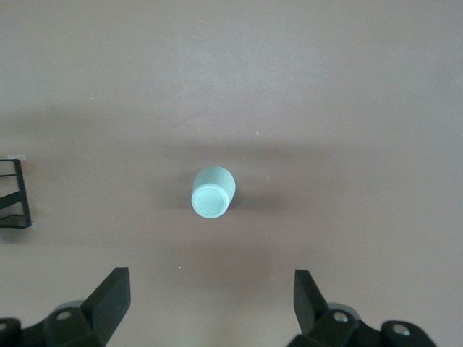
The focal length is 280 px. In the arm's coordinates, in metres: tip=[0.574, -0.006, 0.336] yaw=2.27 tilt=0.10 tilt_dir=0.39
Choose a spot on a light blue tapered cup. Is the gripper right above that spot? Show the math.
Light blue tapered cup: at (214, 186)
Spot straight below the gripper: (231, 168)
Offset right in the picture ≈ -0.022 m
Offset up in the picture ≈ -0.011 m
Picture right, in the arm's axes = (cos(yaw), sin(yaw)) = (cos(2.27), sin(2.27)) = (-0.644, 0.765)
Picture up, in the arm's axes = (-sin(yaw), cos(yaw)) = (-0.765, -0.644)
Move = offset right × picture right + offset up × picture up = -0.022 × (-0.644, 0.765) + (-0.011) × (-0.765, -0.644) = (0.023, -0.010) m
New position = tip + move = (0.574, -0.006) + (0.023, -0.010) = (0.597, -0.016) m
Length of the move = √(0.023² + (-0.010)²) = 0.025 m
Lined up (within 0.02 m)? 0.025 ≥ 0.02, so no
